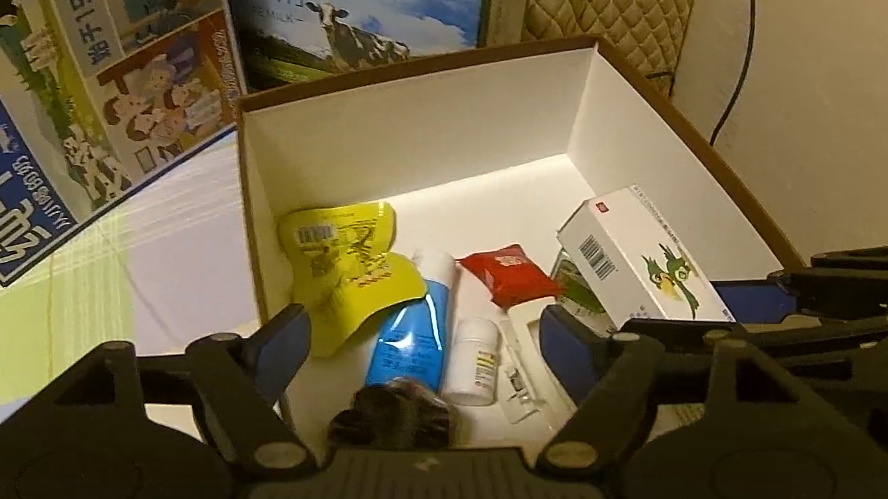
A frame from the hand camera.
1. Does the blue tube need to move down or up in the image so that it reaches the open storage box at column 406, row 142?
Up.
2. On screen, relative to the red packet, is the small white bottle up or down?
Down.
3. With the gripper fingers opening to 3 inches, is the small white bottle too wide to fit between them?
No.
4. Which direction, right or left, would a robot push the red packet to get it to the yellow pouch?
Left.
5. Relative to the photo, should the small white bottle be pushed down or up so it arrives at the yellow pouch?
Up.
